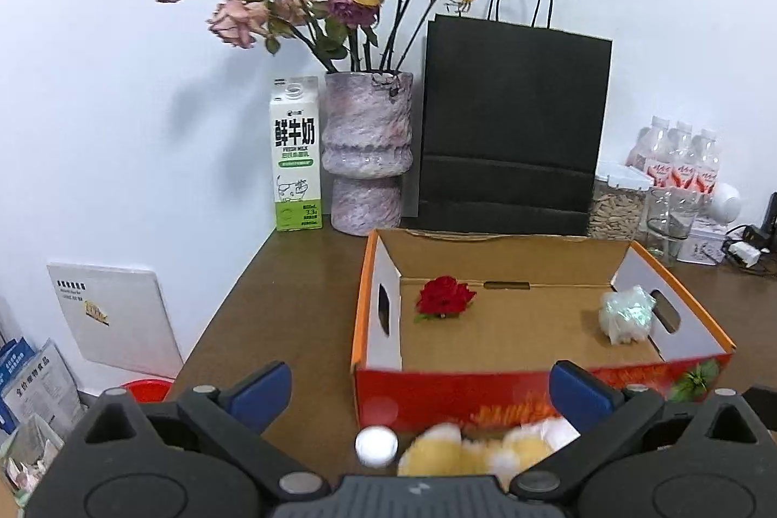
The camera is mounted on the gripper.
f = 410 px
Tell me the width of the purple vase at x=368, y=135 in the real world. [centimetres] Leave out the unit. 12.6
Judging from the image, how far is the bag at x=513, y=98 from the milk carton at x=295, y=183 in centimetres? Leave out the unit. 33.7
